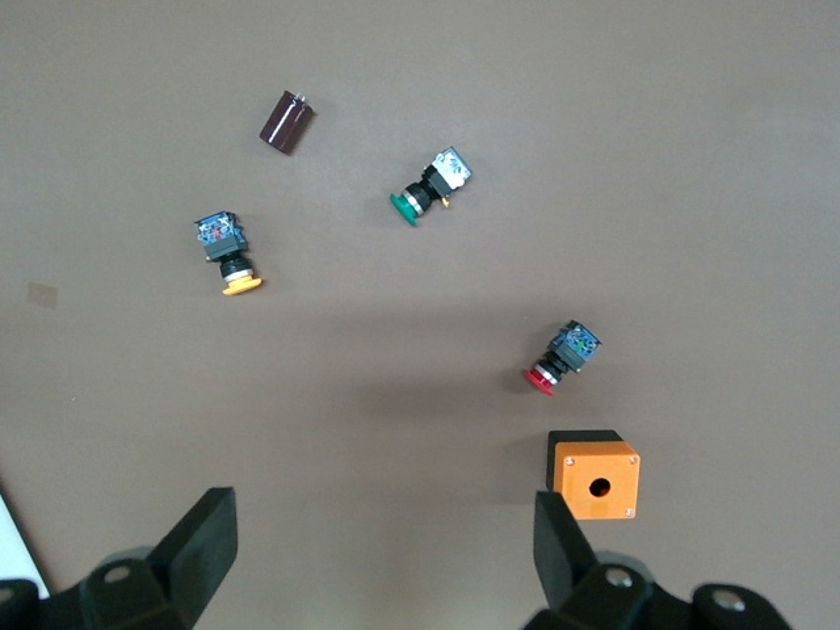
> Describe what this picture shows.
A robot gripper is above a plain grey-brown surface with three push-button switches in green, yellow and red, a dark brown cylinder and an orange and black box on it.
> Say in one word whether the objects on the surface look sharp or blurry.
Sharp
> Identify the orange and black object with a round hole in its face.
It is a box-shaped housing, which looks like an enclosure for a push button.
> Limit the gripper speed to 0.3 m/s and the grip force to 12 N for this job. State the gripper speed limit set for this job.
The gripper speed limit is 0.3 m/s.
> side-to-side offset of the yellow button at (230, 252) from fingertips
Left 175 mm
